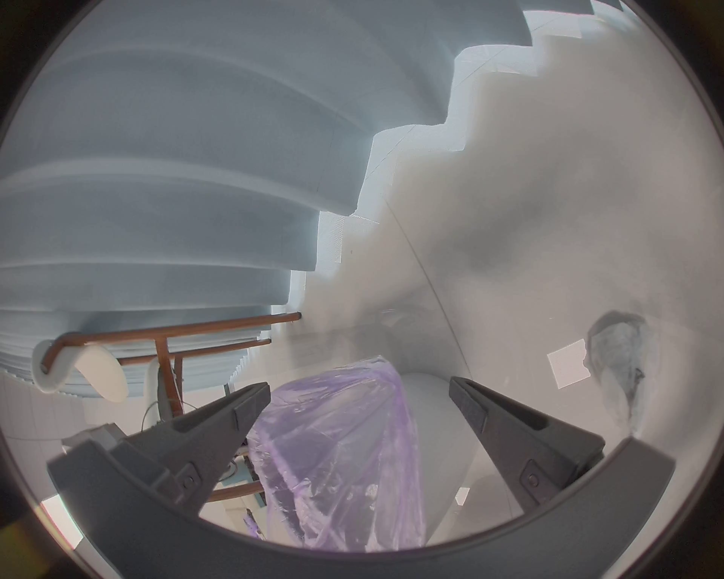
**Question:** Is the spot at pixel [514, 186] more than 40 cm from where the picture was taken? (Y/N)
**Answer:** N

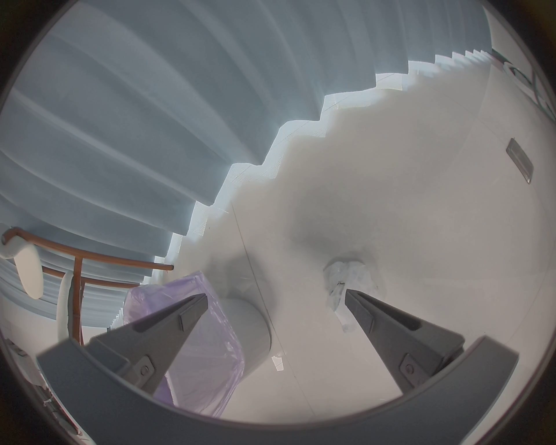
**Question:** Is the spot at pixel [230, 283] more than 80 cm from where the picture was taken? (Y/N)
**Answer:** N

